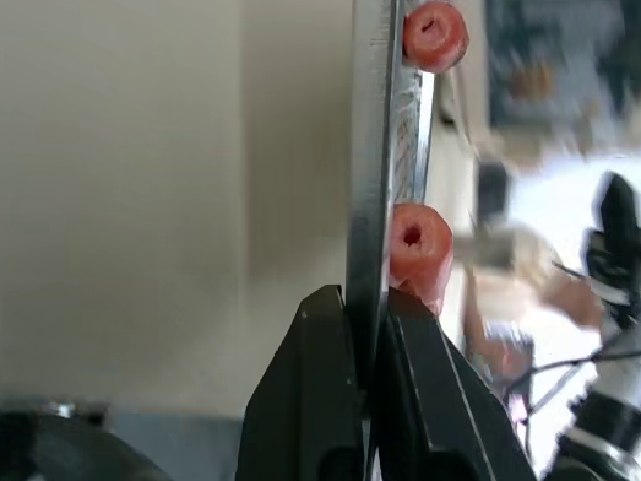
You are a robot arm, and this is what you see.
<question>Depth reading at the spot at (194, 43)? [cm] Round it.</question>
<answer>12 centimeters</answer>
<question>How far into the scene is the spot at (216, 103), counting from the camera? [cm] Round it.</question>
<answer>12 centimeters</answer>
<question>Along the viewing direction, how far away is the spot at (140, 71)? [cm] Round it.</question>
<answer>10 centimeters</answer>
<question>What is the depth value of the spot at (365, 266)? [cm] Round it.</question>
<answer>7 centimeters</answer>
